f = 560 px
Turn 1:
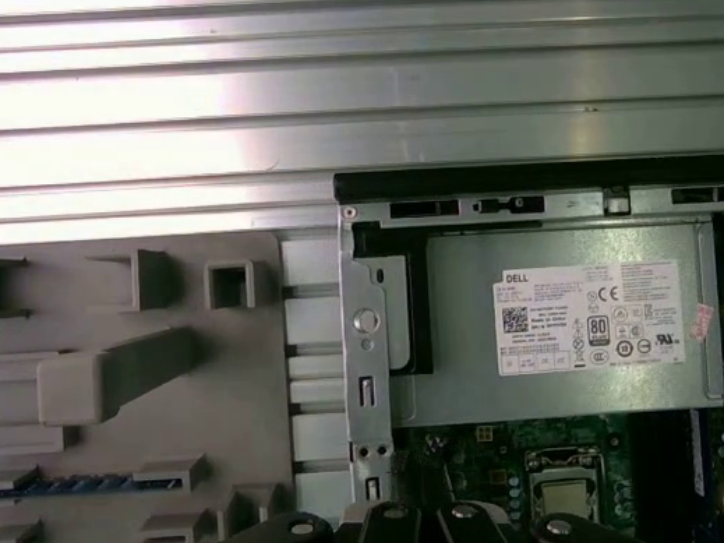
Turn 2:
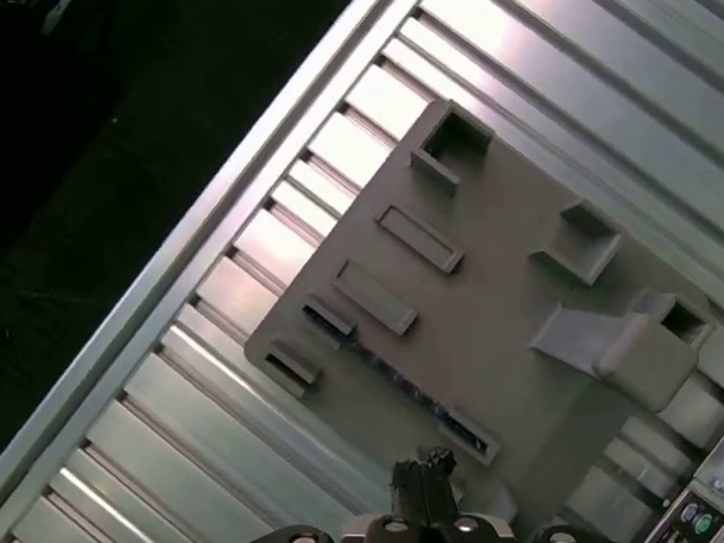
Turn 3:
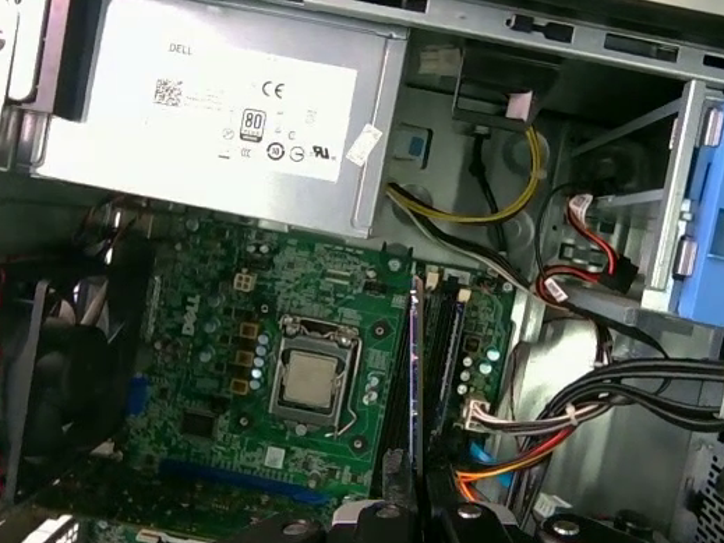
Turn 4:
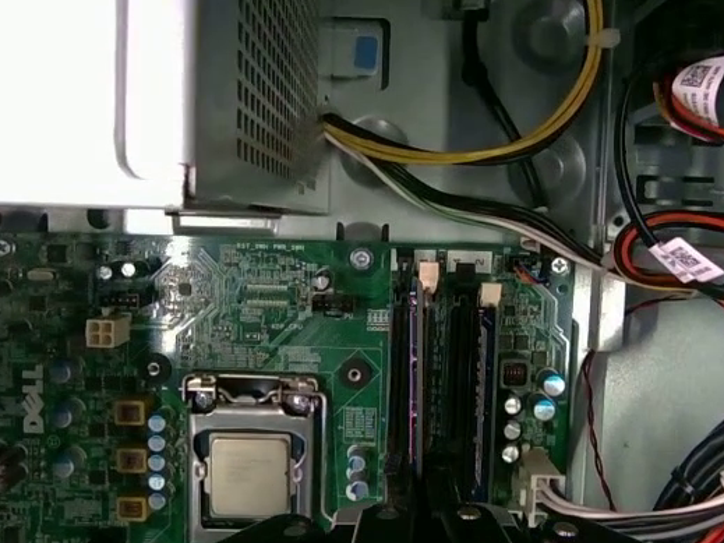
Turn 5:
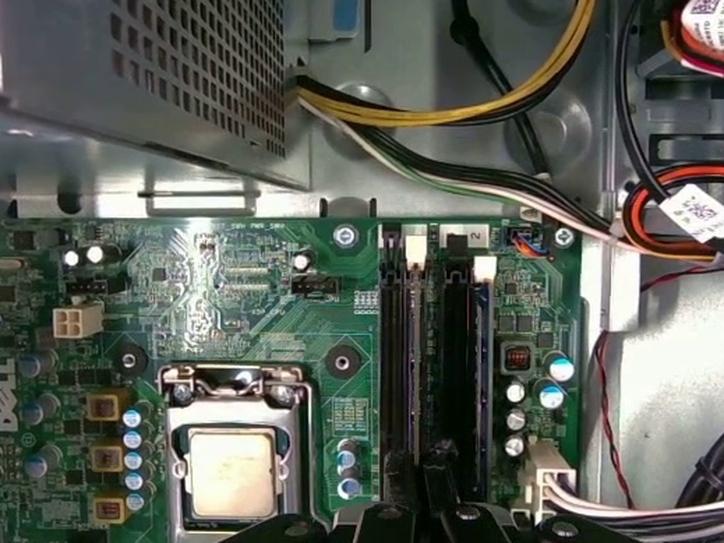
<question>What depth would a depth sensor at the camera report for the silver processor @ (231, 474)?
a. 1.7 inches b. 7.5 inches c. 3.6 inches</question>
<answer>b</answer>
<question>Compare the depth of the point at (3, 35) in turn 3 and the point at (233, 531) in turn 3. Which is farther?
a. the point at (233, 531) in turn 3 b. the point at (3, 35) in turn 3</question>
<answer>a</answer>
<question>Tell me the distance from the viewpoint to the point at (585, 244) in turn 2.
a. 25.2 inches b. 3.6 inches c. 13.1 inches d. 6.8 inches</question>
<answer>c</answer>
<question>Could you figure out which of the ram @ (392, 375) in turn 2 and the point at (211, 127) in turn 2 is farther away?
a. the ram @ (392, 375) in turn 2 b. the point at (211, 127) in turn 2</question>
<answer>b</answer>
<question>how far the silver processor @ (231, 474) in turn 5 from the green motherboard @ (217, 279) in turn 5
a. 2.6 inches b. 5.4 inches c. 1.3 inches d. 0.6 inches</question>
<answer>a</answer>
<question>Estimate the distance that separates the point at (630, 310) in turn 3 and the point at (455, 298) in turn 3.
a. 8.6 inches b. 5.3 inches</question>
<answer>b</answer>
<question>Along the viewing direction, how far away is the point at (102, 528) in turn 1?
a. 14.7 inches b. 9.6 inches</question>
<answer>a</answer>
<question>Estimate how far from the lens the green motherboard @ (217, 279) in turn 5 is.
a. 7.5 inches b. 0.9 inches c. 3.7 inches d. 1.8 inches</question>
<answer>a</answer>
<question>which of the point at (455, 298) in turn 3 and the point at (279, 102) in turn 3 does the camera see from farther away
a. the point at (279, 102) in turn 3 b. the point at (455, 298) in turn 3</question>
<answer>b</answer>
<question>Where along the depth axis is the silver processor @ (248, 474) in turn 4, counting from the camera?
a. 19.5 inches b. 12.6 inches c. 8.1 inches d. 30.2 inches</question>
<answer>c</answer>
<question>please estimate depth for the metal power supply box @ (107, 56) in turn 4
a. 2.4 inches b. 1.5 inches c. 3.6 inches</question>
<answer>a</answer>
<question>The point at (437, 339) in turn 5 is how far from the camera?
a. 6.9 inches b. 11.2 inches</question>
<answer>a</answer>
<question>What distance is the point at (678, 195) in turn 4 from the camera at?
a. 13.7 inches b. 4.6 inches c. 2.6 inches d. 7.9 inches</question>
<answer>d</answer>
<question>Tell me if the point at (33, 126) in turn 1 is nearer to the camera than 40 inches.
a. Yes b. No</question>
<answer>a</answer>
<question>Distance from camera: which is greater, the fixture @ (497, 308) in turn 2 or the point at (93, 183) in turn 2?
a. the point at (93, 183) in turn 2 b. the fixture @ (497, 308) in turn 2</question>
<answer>a</answer>
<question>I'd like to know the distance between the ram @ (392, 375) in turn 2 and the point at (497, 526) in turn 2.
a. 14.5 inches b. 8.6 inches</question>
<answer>b</answer>
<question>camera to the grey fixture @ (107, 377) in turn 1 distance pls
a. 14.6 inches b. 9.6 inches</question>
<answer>b</answer>
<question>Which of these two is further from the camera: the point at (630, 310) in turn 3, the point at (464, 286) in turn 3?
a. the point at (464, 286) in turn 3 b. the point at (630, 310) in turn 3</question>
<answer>a</answer>
